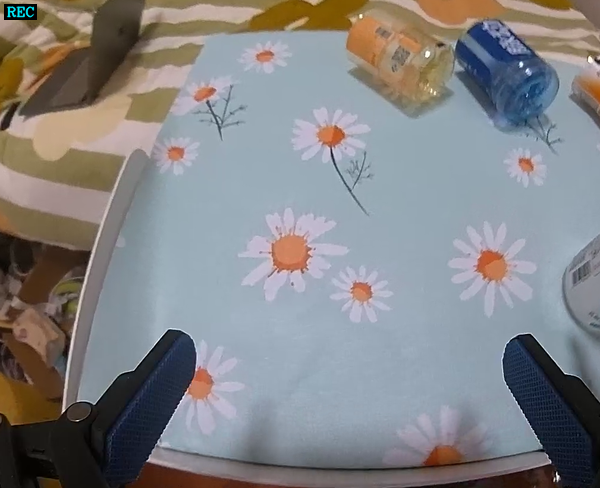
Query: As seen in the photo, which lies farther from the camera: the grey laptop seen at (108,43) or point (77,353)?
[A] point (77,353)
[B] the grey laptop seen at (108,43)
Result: B
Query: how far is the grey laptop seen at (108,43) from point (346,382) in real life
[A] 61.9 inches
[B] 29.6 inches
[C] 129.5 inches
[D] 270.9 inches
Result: B
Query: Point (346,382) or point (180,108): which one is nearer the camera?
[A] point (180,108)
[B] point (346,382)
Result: B
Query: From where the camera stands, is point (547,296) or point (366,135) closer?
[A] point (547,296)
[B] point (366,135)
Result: A
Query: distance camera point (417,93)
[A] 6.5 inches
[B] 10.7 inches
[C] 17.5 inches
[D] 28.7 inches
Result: B
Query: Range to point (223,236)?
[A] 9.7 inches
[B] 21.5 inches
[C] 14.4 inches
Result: A
